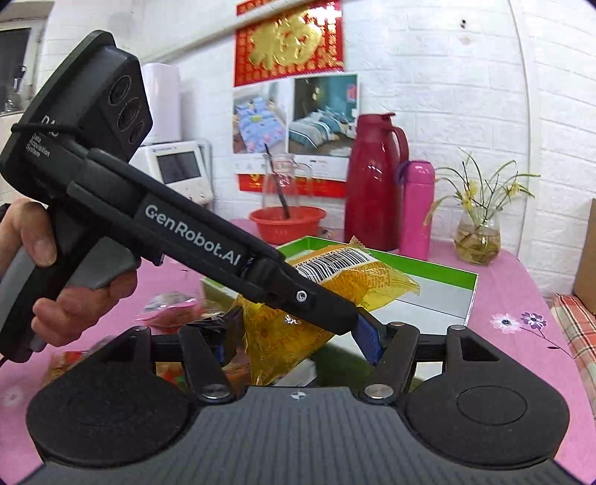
From where this photo was taken, how far away is the spot at pixel (415,341), in cm? Tell me briefly. Looks like 7.9 centimeters.
From where this photo was taken, how far away is the spot at pixel (75,307), in cm? Tell me briefly. Looks like 10.1 centimeters.
From where this photo was taken, how far away is the spot at pixel (431,301), in cm? Tell me briefly. Looks like 34.2 centimeters.
From where this photo was taken, how far away is the spot at pixel (294,298), in cm? Tell me briefly. Looks like 10.4 centimeters.
From where this photo was taken, how far away is the spot at pixel (110,415), in cm? Tell me briefly. Looks like 3.9 centimeters.
